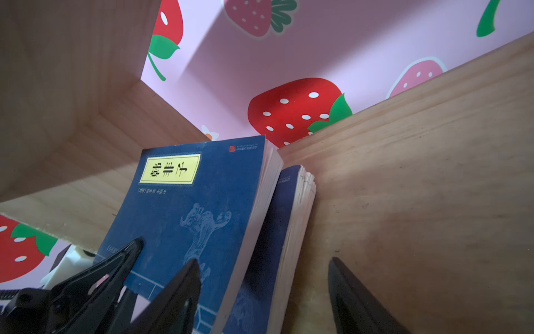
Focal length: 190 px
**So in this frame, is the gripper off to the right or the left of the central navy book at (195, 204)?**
right

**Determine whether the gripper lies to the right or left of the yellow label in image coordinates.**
right

